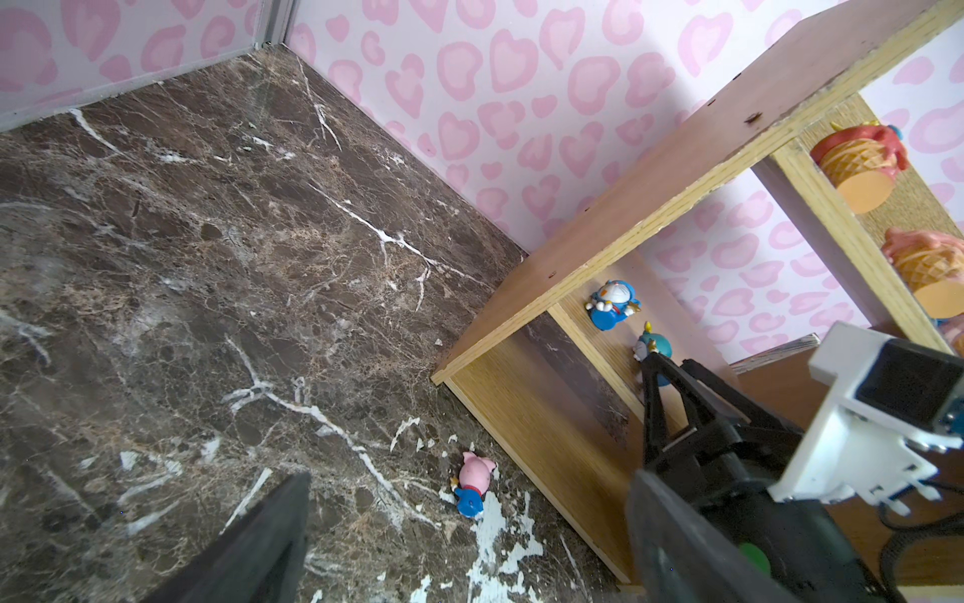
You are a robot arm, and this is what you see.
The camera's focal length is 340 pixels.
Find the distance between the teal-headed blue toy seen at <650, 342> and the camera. 27.8 centimetres.
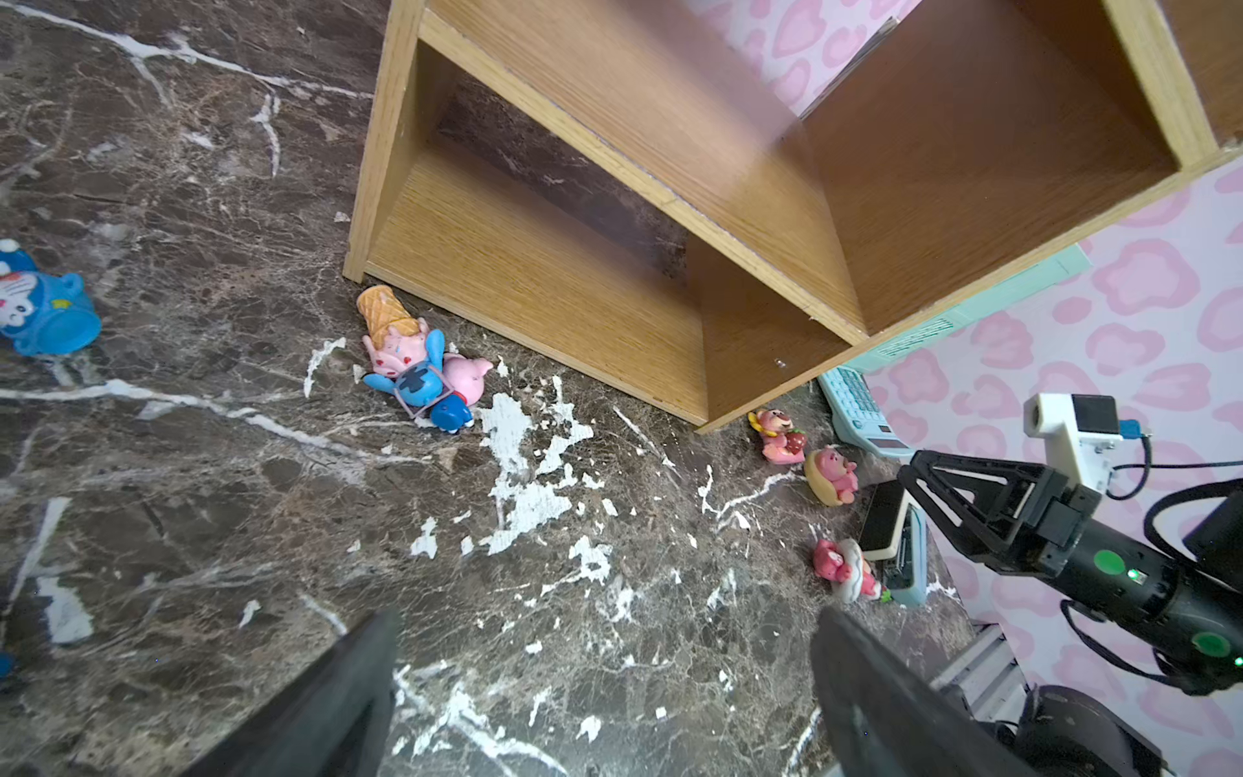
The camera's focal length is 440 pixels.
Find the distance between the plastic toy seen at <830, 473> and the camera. 48.3 centimetres.
